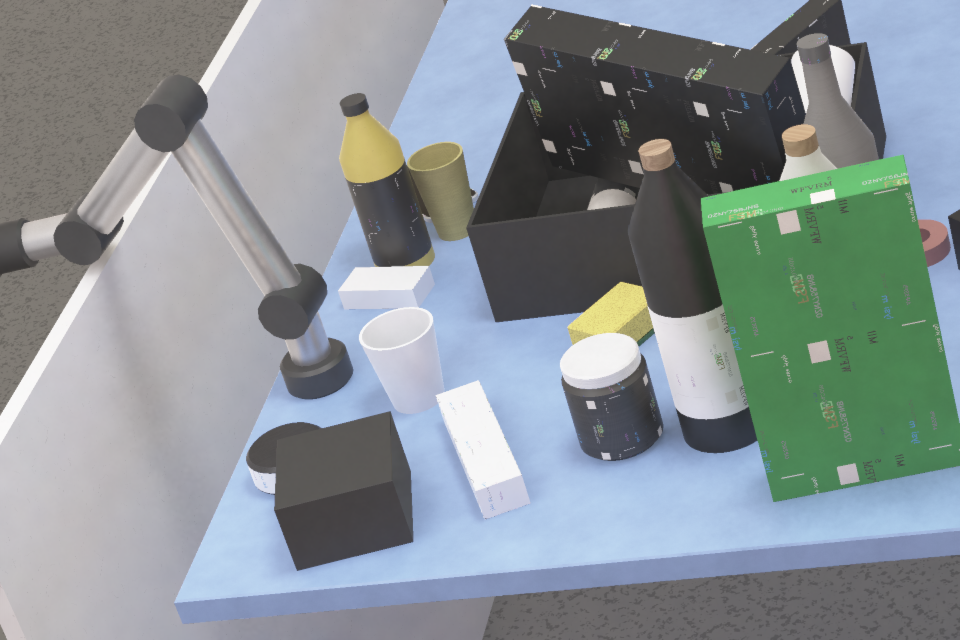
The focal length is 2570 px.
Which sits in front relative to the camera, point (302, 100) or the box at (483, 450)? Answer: the box at (483, 450)
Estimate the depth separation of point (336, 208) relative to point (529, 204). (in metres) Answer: 0.58 metres
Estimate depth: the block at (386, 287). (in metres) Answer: 2.83 metres
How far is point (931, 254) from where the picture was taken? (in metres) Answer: 2.62 metres
